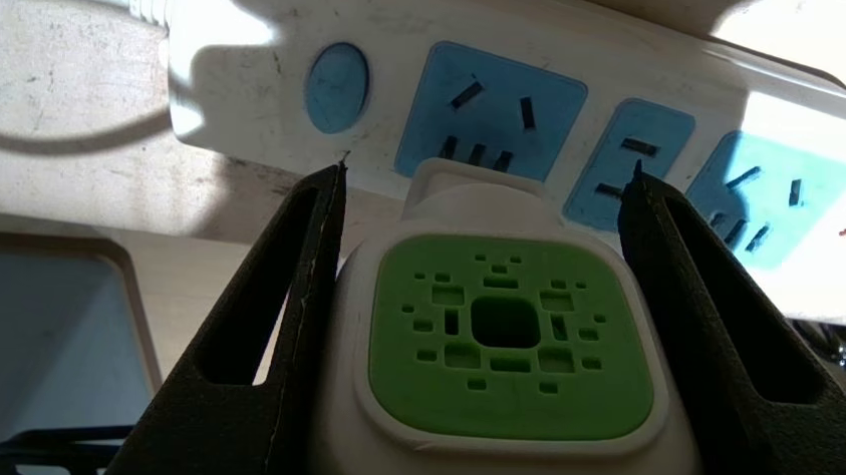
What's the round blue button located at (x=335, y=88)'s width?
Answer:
15 mm
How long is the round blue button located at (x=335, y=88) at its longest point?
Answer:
21 mm
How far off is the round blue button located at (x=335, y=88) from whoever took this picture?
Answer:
150 mm
